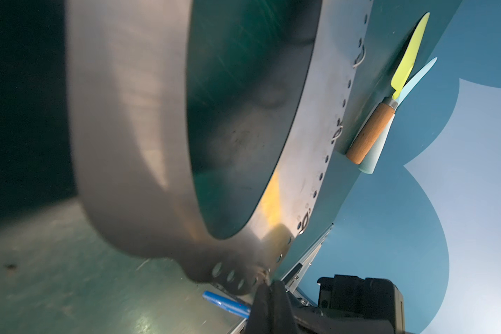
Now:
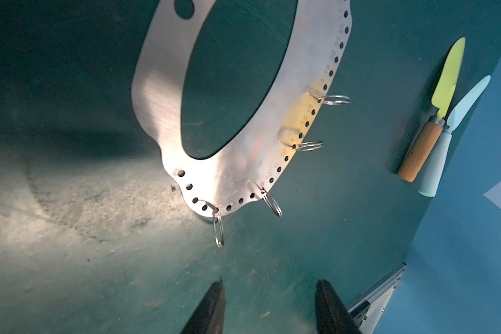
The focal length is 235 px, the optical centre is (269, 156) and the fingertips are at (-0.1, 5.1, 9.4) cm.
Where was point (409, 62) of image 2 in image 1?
[385, 35]
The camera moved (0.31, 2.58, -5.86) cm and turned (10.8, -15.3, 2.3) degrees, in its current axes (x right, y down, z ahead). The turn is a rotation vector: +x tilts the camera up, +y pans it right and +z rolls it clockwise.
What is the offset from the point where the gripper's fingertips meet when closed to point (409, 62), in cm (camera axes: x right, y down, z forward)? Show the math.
In image 1: (385, 35)
Lens distortion: small
Without the rotation = (385, 35) rotated by (-10.8, 15.3, -2.3) degrees = (457, 64)
Disparity in x = 457 − 409 = 48 px
Pixels from centre = 457 − 269 = 188 px
Depth = (focal length × move right − pixels from centre × move ahead) ÷ disparity = (235 × 0.31 − 188 × (-5.86)) ÷ 48 = (72.85 − (-1101.68)) ÷ 48 = 1174.53 ÷ 48 = 24.5 cm
Right of the camera ≈ 14.7 cm
Down from the camera ≈ -9.2 cm
Offset = (right, down, depth) − fingertips = (14.7, -9.2, 24.5) − (-0.1, 5.1, 9.4) = (14.8, -14.3, 15.1) cm
Between the fingers? no
